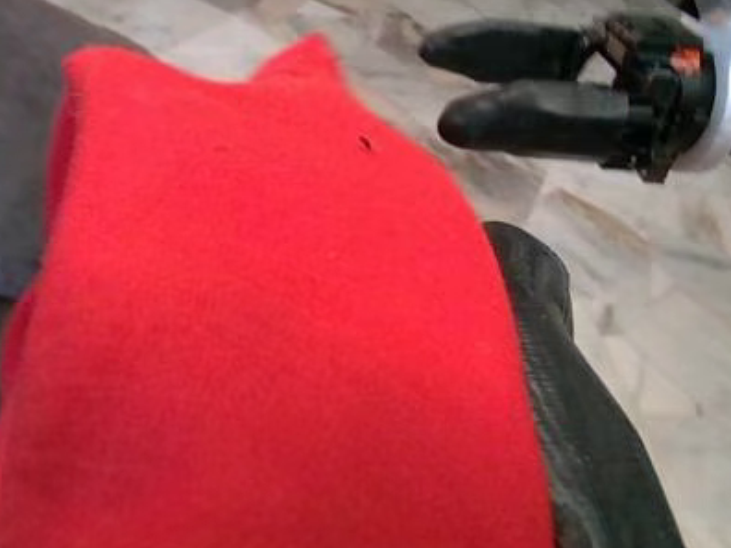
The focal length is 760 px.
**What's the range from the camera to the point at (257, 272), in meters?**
Around 0.062 m.

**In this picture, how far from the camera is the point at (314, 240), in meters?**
Around 0.065 m.

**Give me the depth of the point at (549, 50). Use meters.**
It's 0.317 m away.

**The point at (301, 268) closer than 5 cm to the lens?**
nope

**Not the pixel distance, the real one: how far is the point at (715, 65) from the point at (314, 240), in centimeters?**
Approximately 26.8 cm.

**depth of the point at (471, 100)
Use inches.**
I'd estimate 11.2 in.

